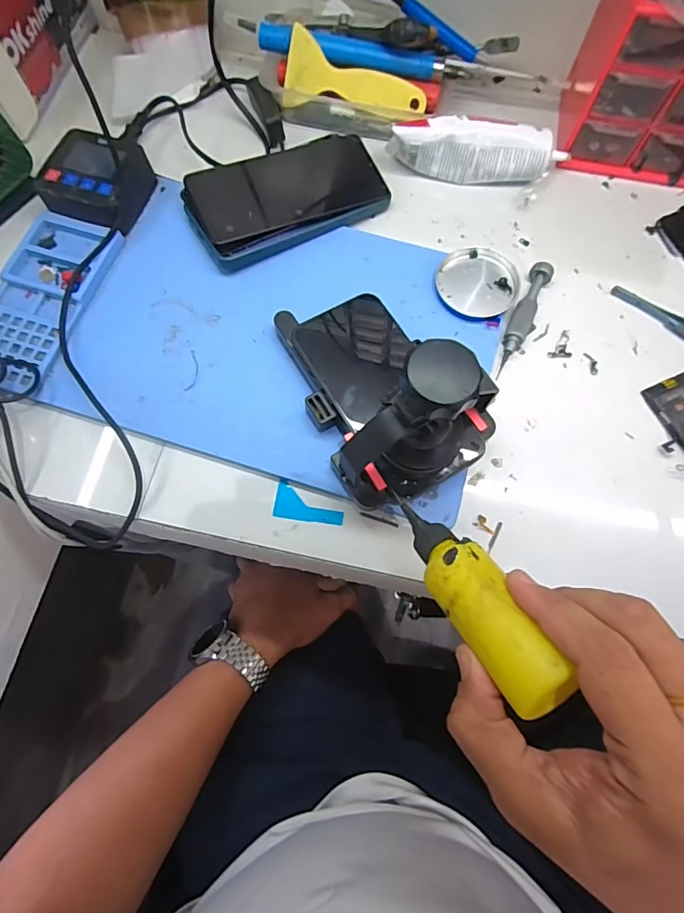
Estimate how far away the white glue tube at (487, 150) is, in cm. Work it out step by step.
Opposite edges: (390, 137), (565, 160)
Actual size across the line of sight ≈ 15.2 cm
Size in the image = sqrt((565 - 390)^2 + (160 - 137)^2) = 177 px
Focal length ≈ 460 px
Depth = focal length * actual size / size in the image = 460 * 15.2 / 177 = 39.5 cm
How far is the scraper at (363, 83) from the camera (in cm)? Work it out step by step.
Opposite edges: (282, 87), (427, 101)
Actual size across the line of sight ≈ 12.6 cm
Size in the image = sqrt((427 - 282)^2 + (101 - 87)^2) = 146 px
Depth = focal length * actual size / size in the image = 460 * 12.6 / 146 = 39.7 cm
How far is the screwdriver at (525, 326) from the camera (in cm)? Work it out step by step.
Opposite edges: (541, 262), (498, 377)
Actual size across the line of sight ≈ 9.6 cm
Size in the image = sqrt((541 - 498)^2 + (377 - 262)^2) = 123 px
Depth = focal length * actual size / size in the image = 460 * 9.6 / 123 = 35.9 cm
